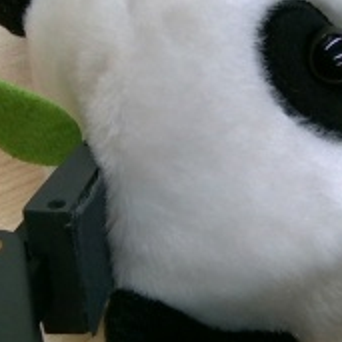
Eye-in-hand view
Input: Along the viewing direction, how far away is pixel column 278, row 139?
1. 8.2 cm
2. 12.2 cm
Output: 1
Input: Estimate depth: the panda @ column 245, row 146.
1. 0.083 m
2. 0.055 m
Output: 1
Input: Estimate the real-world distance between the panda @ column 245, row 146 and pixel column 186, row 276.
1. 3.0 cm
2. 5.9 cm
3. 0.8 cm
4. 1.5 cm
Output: 1
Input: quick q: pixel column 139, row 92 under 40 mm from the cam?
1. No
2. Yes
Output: 1
